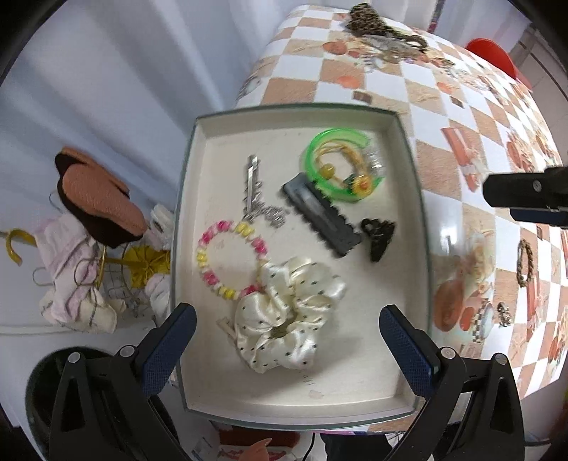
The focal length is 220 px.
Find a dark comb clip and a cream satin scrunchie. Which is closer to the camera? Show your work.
Dark comb clip: at (321, 216), depth: about 18.7 cm
Cream satin scrunchie: at (289, 312), depth: about 16.2 cm
Depths: 16.2 < 18.7
Closer: cream satin scrunchie
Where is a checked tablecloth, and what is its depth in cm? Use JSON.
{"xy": [391, 89], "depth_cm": 22.3}
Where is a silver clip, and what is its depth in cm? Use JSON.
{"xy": [254, 188], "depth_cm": 20.0}
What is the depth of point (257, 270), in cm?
18.8
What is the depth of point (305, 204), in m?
0.19
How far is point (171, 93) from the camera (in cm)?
35.0
